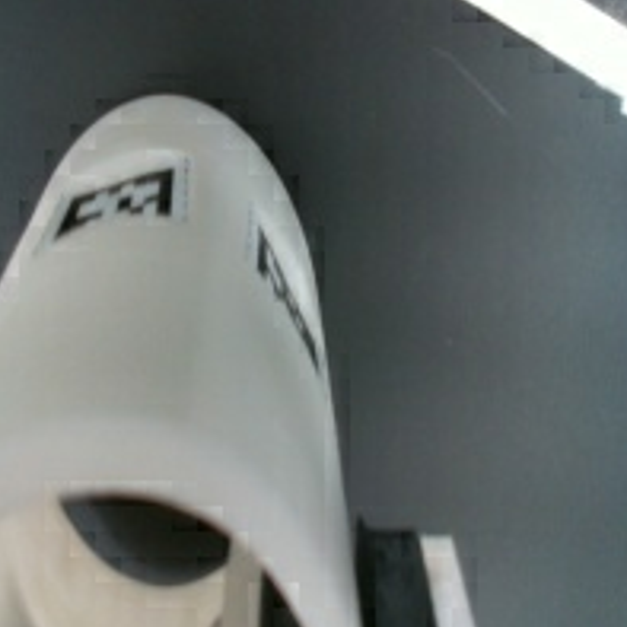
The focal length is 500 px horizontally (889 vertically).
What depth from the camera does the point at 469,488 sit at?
0.169 metres

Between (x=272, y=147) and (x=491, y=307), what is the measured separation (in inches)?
2.95

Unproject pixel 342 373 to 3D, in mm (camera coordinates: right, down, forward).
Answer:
(9, 11, 160)

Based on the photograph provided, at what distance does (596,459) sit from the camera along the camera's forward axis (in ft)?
0.563

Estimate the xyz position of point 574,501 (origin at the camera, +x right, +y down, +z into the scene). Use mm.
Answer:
(88, 36, 173)

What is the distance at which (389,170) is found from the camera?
0.501 ft

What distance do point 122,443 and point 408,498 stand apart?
0.130 metres

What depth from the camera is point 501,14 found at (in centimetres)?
14.9

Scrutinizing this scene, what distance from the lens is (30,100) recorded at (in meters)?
0.142

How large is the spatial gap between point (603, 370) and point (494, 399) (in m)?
0.036

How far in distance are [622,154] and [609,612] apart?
90 millimetres

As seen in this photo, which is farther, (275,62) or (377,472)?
(377,472)

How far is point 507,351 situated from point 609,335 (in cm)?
3.4

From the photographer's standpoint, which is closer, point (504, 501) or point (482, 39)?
point (482, 39)

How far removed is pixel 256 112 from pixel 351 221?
0.034m

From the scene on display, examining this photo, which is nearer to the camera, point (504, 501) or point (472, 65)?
point (472, 65)

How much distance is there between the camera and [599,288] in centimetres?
16.3

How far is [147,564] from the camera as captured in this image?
0.525 feet

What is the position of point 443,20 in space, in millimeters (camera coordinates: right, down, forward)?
(38, -48, 148)

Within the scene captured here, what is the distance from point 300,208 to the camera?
152 mm

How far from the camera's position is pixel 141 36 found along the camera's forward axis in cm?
14.2
